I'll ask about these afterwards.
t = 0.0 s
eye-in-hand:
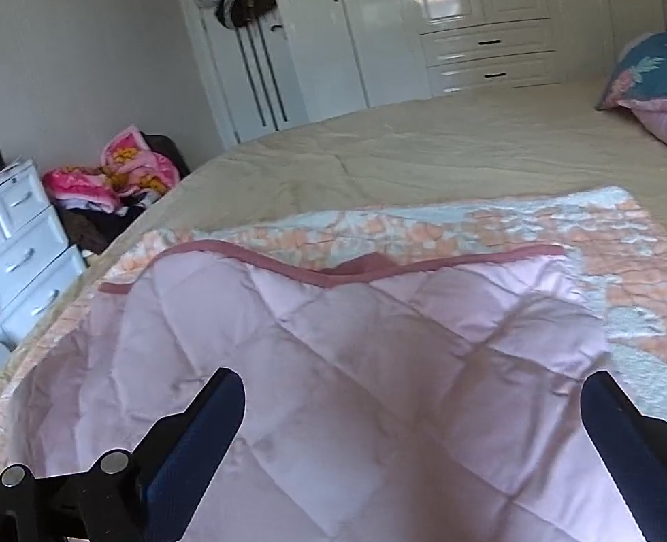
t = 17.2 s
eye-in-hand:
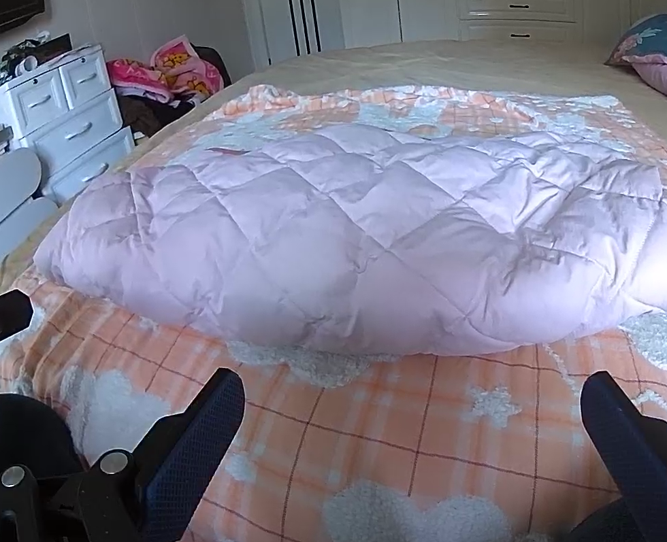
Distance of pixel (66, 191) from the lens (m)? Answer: 1.40
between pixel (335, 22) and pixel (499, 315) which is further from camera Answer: pixel (335, 22)
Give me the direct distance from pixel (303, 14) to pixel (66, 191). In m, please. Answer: 2.56
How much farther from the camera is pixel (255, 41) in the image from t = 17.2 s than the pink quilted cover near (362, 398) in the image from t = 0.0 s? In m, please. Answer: 3.05
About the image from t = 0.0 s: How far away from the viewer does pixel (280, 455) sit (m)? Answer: 0.23
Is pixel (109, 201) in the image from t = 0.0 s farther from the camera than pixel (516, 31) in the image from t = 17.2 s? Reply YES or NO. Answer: NO.
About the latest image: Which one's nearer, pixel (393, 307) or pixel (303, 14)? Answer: pixel (393, 307)
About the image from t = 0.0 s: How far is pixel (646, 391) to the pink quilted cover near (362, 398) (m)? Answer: 0.23
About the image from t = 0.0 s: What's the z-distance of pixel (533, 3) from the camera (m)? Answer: 1.84
